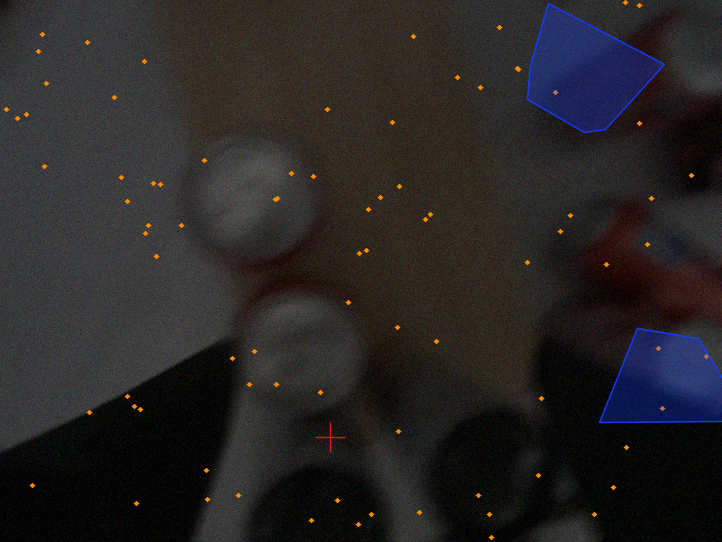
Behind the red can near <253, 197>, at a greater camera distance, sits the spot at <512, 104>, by 0.194 metres.
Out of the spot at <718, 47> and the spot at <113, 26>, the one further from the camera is the spot at <113, 26>.
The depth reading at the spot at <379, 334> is 0.335 metres.
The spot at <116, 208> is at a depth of 0.346 metres.
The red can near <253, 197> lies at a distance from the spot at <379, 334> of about 0.164 metres.
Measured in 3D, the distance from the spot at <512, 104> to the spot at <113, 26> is 0.307 metres.
